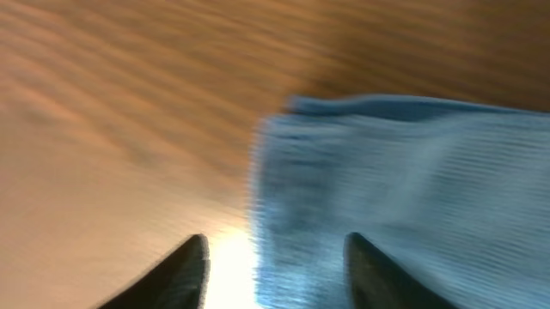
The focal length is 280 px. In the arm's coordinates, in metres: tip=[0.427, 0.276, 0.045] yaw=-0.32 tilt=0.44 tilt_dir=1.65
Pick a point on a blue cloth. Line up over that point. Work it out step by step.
Blue cloth: at (415, 171)
Where the gripper would land: (290, 218)
Gap right in the picture ≈ 0.060 m
Gap up in the picture ≈ 0.026 m
Picture right, in the arm's axes = (cos(yaw), sin(yaw)) = (cos(-0.32), sin(-0.32)) = (0.949, -0.315)
Picture up, in the arm's axes = (-sin(yaw), cos(yaw)) = (0.315, 0.949)
Move = gap right × picture right + gap up × picture up = 0.060 × (0.949, -0.315) + 0.026 × (0.315, 0.949) = (0.065, 0.006) m
Target = tip + move = (0.427, 0.276) + (0.065, 0.006) = (0.492, 0.282) m
Length of the move = √(0.065² + 0.006²) = 0.065 m
Lined up to begin with (within 0.02 m)? 0.065 ≥ 0.02, so no
